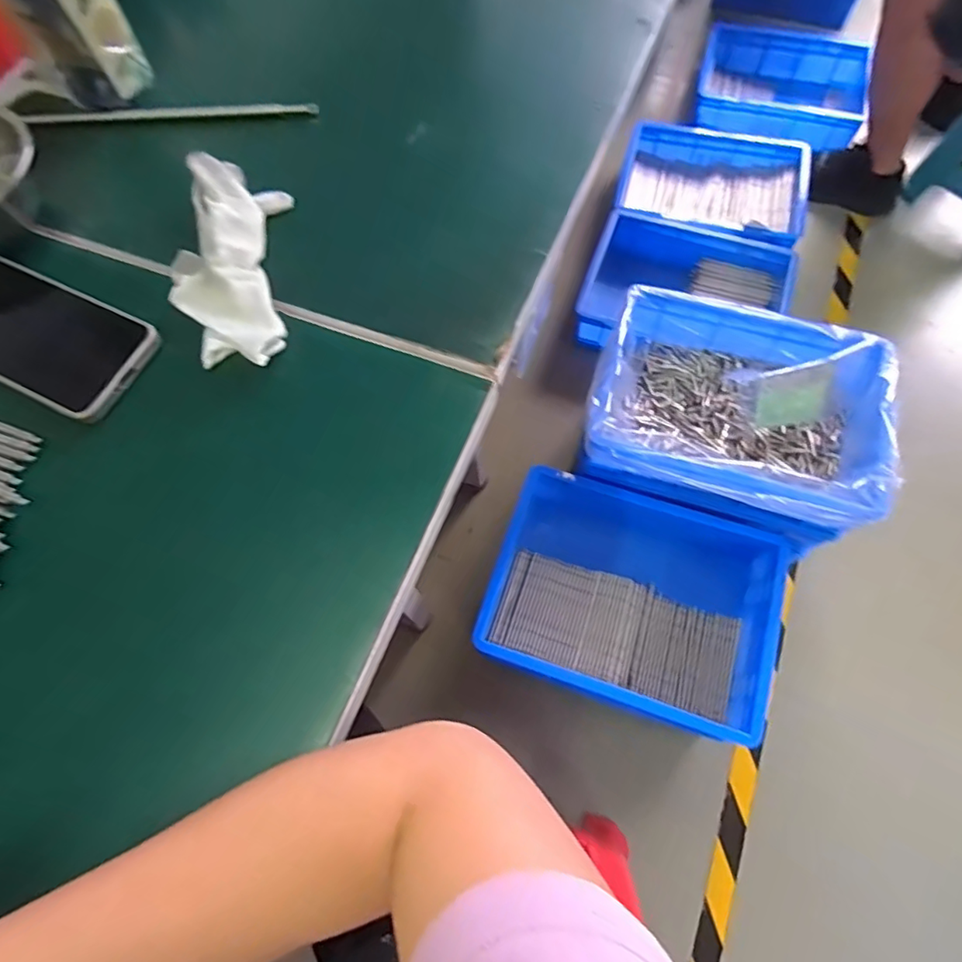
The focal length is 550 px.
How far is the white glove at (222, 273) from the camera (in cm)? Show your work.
Endpoints: (218, 158), (210, 369)
Physical size ≈ 14.6 cm
Size in pixels = sqrt((218 - 210)^2 + (369 - 158)^2) = 211 px
Distance from the camera = focal length * physical size / size in pixels = 550 * 14.6 / 211 = 38.1 cm
